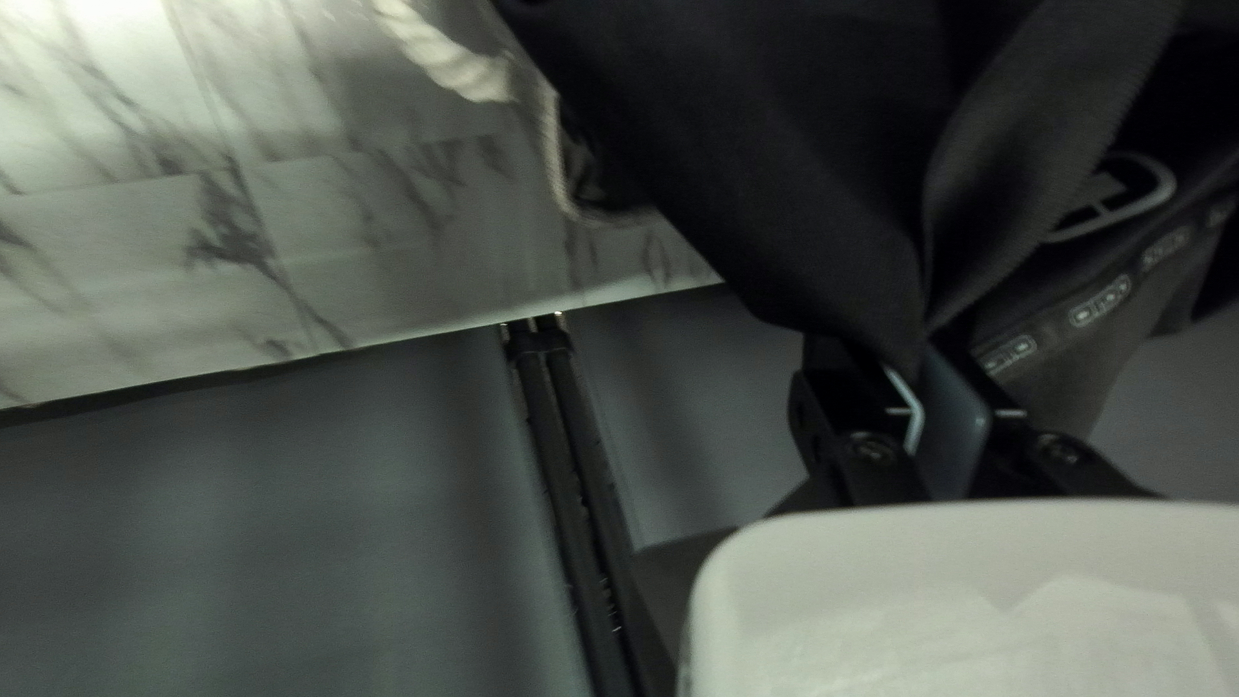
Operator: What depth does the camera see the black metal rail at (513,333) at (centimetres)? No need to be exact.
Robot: 51 cm.
